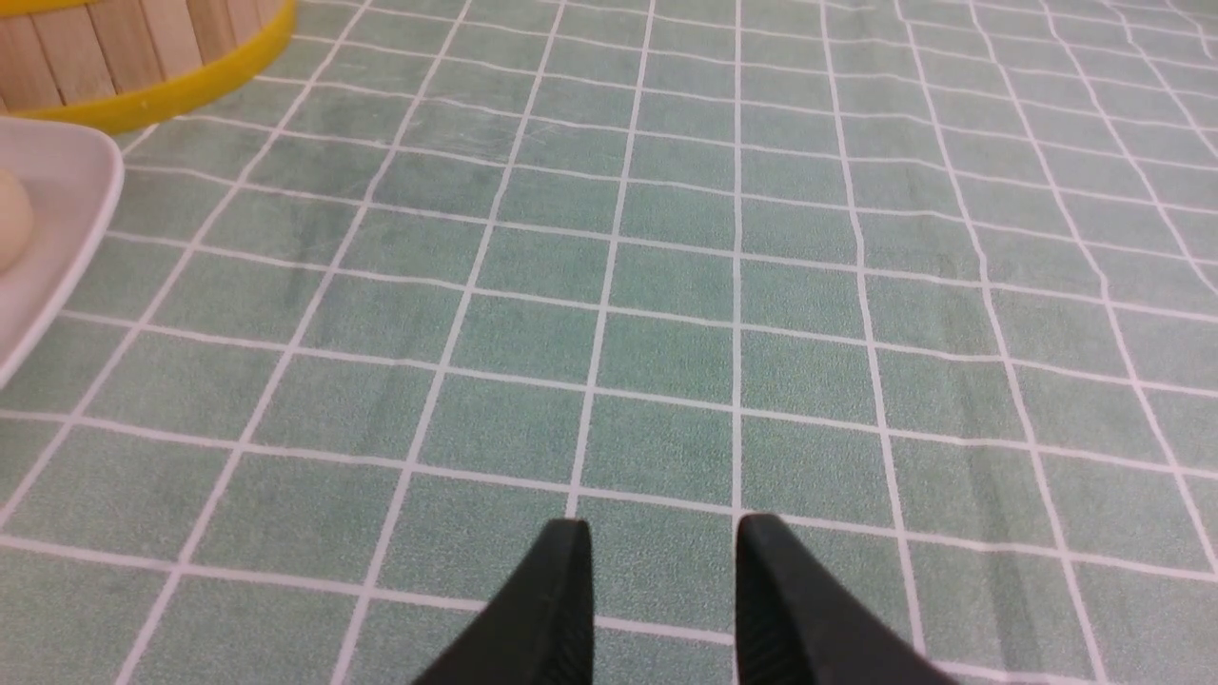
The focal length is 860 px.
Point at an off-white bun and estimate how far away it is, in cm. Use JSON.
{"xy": [14, 201], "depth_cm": 27.2}
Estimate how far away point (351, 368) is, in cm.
27.7
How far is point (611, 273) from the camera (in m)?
0.323
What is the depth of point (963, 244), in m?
0.358
